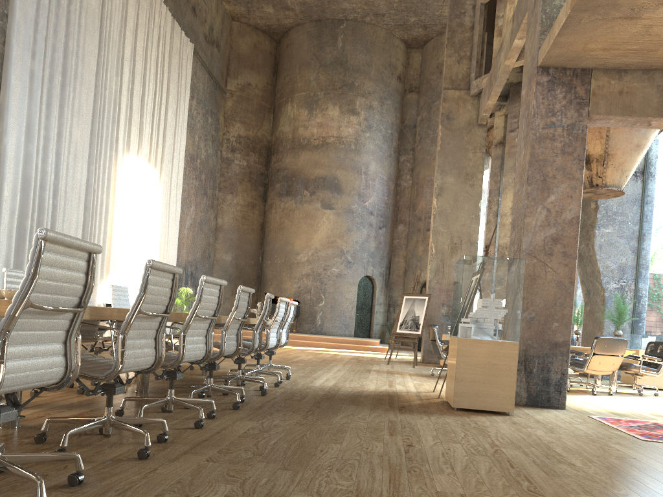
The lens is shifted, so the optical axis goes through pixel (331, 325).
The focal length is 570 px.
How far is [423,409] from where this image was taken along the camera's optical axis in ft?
18.1

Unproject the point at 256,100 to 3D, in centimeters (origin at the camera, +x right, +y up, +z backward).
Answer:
(-282, 848, -2146)

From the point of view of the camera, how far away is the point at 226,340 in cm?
462

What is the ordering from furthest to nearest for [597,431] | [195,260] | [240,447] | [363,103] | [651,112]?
[363,103], [195,260], [651,112], [597,431], [240,447]

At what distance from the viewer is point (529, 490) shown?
9.48 feet

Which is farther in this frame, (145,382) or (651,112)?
(651,112)

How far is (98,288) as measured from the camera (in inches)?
491

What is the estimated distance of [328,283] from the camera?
66.3 feet

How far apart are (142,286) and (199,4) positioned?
17.9m

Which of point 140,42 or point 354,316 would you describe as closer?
point 140,42

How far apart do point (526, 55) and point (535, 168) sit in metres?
1.69

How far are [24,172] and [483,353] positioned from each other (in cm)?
845

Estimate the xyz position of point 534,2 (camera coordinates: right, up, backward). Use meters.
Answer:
(2.43, 3.86, -6.80)

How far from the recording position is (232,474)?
109 inches

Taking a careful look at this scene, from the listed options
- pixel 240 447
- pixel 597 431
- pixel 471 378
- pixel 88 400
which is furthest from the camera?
pixel 471 378

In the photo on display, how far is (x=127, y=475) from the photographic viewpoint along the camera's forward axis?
8.57 ft

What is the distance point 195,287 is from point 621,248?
42.0ft

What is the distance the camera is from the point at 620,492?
9.80ft

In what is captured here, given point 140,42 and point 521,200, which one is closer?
point 521,200

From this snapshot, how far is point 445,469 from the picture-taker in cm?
319

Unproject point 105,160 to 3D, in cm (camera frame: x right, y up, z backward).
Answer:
(-489, 357, -1234)

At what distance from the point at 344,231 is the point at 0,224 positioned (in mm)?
12589

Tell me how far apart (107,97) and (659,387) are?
12.5 metres
